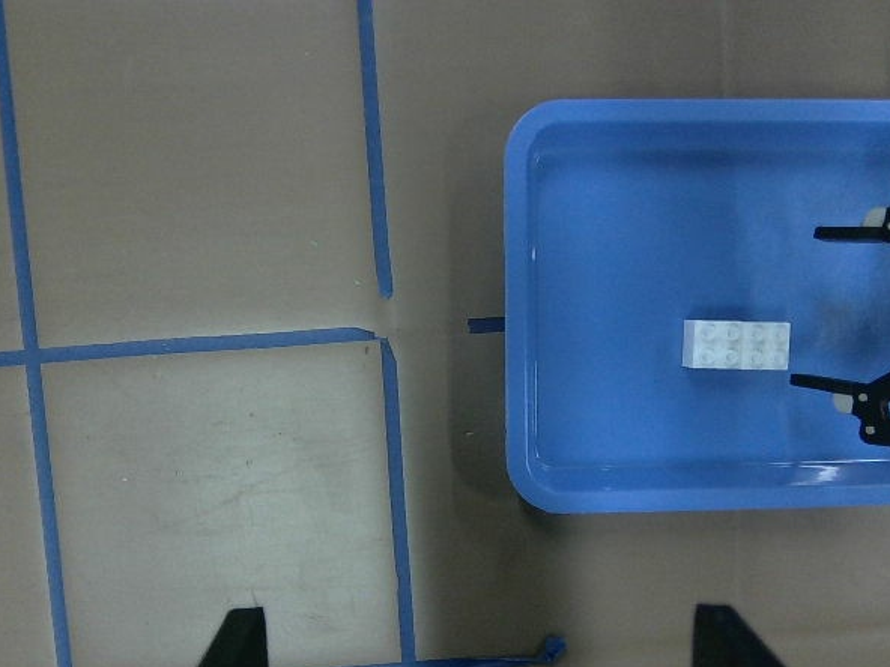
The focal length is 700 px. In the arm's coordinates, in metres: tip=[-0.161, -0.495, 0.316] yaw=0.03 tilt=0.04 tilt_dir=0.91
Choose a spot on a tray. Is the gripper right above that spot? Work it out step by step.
Tray: pixel (657, 214)
Where the gripper would land: (435, 411)
Offset right in the image ≈ 0.153 m
Offset up in the image ≈ 0.134 m
Image right, in the arm's axes = (cos(yaw), sin(yaw)) = (cos(0.03), sin(0.03)) = (1.000, 0.030)
Image up, in the arm's axes = (-sin(yaw), cos(yaw)) = (-0.030, 1.000)
Move = offset right × image right + offset up × image up = 0.153 × (1.000, 0.030) + 0.134 × (-0.030, 1.000) = (0.149, 0.139) m
Goal = tip + move = (-0.161, -0.495) + (0.149, 0.139) = (-0.012, -0.356) m
Distance to move = √(0.149² + 0.139²) = 0.204 m
Lined up (within 0.02 m)? 0.204 ≥ 0.02, so no
